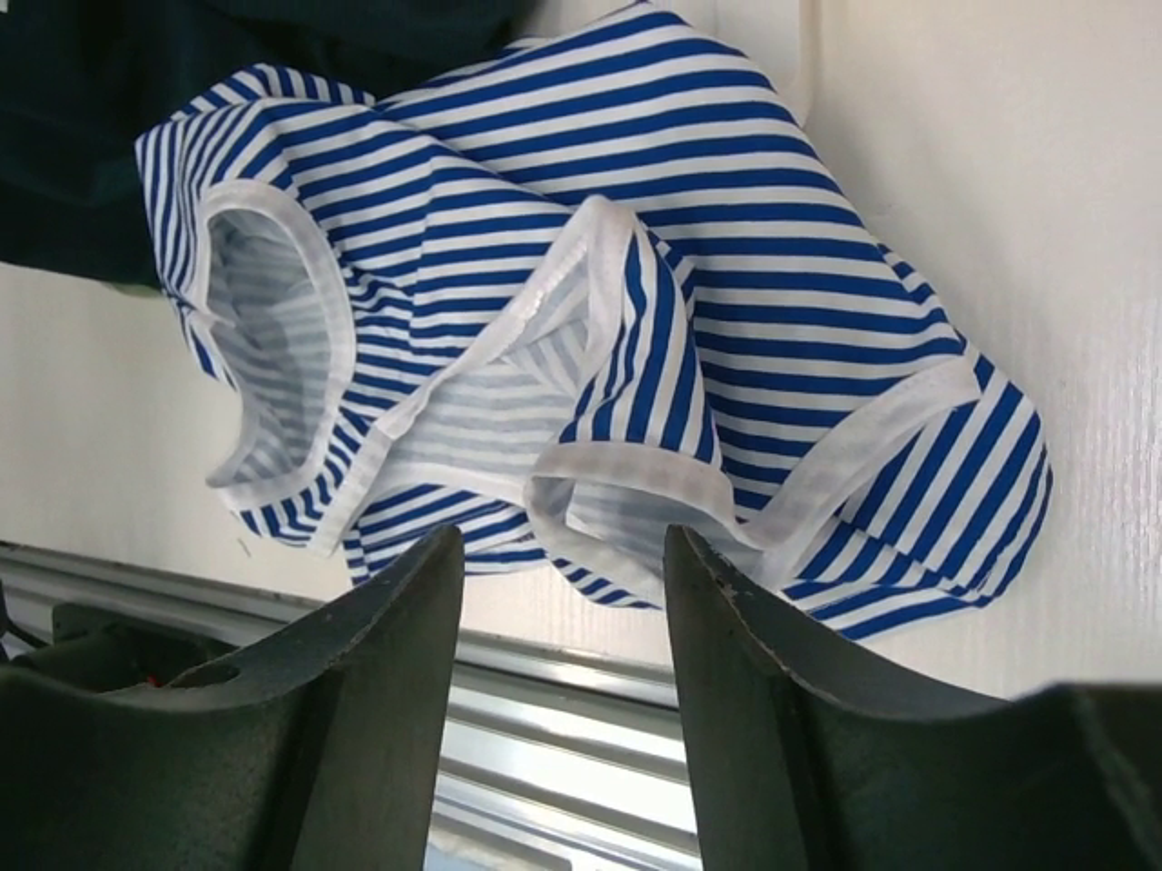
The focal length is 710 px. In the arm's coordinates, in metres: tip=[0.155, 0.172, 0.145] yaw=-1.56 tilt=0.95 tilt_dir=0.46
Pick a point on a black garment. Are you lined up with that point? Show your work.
Black garment: at (95, 71)
Spot straight below the gripper: (673, 506)
Error right in the picture ≈ -0.313 m
Error up in the picture ≈ 0.191 m
Picture right, in the arm's axes = (cos(yaw), sin(yaw)) = (cos(-1.56), sin(-1.56)) = (0.011, -1.000)
Picture up, in the arm's axes = (-sin(yaw), cos(yaw)) = (1.000, 0.011)
Move = error right * picture right + error up * picture up = -0.313 * (0.011, -1.000) + 0.191 * (1.000, 0.011) = (0.188, 0.315) m
Goal = tip + move = (0.155, 0.172) + (0.188, 0.315) = (0.343, 0.487) m
Length of the move = sqrt(0.188^2 + 0.315^2) = 0.367 m
Lined up (within 0.02 m)? 0.367 >= 0.02, so no
